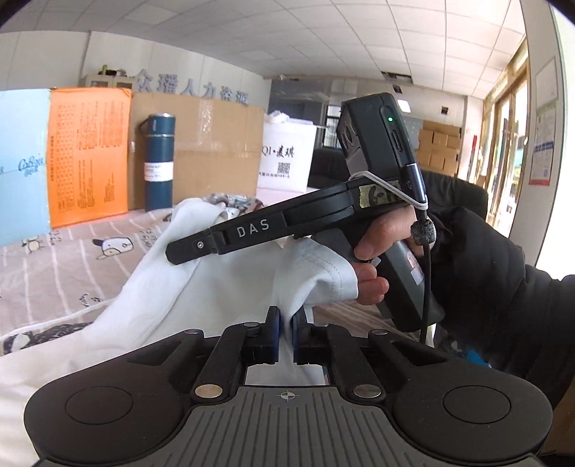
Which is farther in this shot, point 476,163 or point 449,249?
point 476,163

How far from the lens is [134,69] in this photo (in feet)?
10.50

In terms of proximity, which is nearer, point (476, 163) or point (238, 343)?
point (238, 343)

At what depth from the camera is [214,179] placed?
28.47 inches

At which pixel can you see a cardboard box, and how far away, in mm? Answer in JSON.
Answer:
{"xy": [212, 150], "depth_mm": 685}

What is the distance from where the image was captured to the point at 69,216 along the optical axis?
1.415 ft

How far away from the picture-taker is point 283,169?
3.159 ft

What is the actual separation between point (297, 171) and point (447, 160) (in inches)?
137.74

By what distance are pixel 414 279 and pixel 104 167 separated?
59.4cm

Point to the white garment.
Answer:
(230, 283)

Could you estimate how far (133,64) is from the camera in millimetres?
3148

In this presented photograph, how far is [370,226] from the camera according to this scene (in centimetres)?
18.6

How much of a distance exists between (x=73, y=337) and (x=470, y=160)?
5.08 meters

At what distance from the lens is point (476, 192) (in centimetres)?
137.5

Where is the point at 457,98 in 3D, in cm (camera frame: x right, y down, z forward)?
(328.7, -269.5, 400.9)

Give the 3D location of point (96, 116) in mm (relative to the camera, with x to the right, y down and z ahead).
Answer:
(-397, -251, 420)

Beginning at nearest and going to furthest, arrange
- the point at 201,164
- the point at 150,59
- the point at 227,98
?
the point at 201,164 → the point at 150,59 → the point at 227,98

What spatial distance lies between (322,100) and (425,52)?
3.36 metres

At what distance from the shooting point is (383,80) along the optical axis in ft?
15.16

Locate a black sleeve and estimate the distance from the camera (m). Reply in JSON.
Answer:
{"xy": [479, 272], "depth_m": 0.187}
